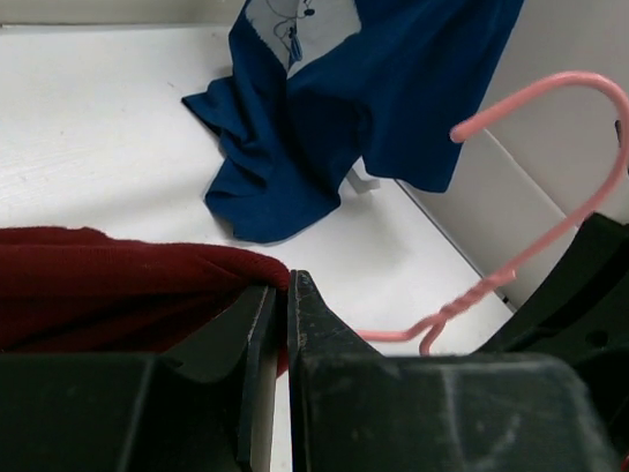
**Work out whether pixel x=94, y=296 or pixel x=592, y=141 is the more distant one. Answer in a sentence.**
Pixel x=592, y=141 is the more distant one.

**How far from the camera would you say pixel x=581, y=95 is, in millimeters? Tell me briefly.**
Close to 608mm.

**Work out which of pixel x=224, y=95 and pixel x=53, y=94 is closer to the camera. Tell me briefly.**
pixel x=53, y=94

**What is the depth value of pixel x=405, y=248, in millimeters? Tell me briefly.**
About 673mm from the camera.

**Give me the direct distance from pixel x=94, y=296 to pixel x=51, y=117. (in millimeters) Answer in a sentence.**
My estimate is 442mm.

